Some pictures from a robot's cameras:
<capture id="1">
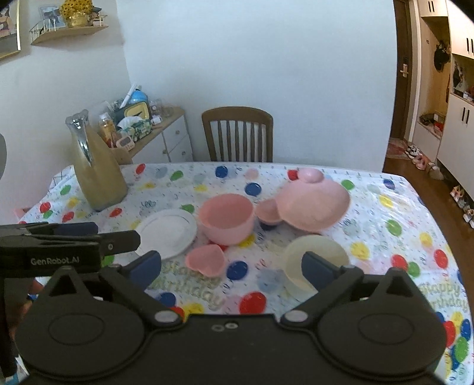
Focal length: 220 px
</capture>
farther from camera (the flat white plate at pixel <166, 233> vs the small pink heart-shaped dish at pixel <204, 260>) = the flat white plate
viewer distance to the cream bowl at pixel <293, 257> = 13.6 inches
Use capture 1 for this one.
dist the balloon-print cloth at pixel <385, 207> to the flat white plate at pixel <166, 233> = 21.2 inches
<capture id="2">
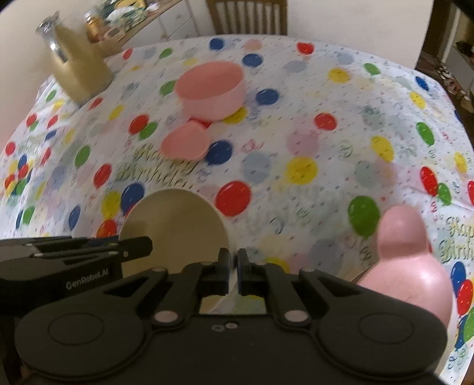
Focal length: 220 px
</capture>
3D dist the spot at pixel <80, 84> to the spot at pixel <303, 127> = 21.4 inches
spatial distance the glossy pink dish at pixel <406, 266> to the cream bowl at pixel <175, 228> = 9.3 inches
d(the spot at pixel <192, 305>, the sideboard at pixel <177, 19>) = 48.4 inches
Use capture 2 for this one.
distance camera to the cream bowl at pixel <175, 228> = 7.3 inches
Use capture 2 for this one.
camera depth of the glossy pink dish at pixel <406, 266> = 6.6 inches
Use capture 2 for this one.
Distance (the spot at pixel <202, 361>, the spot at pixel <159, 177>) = 11.7 inches
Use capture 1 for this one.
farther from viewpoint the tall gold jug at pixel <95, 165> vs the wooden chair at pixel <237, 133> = the wooden chair
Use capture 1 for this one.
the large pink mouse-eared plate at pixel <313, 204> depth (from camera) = 19.9 inches
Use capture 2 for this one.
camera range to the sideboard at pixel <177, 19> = 31.4 inches
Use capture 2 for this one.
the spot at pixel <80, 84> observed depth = 16.0 inches
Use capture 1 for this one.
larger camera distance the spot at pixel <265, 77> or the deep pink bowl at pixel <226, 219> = the spot at pixel <265, 77>
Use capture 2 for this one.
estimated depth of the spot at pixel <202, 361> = 1.6 inches
